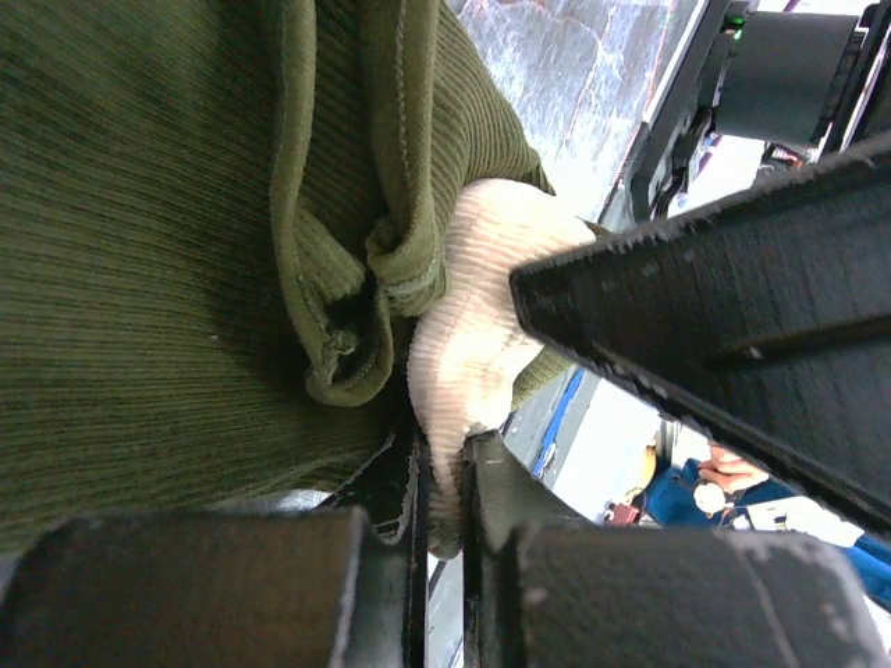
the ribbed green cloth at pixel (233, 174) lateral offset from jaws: 30 mm left
